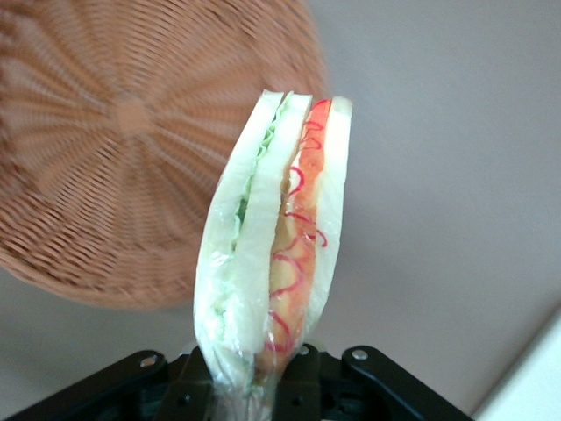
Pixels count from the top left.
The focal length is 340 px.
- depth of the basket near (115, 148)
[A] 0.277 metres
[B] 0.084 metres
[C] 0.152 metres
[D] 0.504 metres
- [A]
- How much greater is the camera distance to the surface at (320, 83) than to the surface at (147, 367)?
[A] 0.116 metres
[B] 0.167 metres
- [A]
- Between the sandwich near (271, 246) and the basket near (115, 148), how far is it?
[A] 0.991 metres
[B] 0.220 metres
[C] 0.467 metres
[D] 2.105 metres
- [B]
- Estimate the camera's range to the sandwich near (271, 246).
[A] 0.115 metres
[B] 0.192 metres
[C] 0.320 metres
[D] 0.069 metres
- [A]
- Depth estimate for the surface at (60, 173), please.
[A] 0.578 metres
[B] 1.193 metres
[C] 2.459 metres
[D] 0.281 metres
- [D]
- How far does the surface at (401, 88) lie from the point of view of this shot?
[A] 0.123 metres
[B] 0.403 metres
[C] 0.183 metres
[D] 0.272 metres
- [D]
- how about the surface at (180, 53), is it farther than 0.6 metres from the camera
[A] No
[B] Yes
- [A]
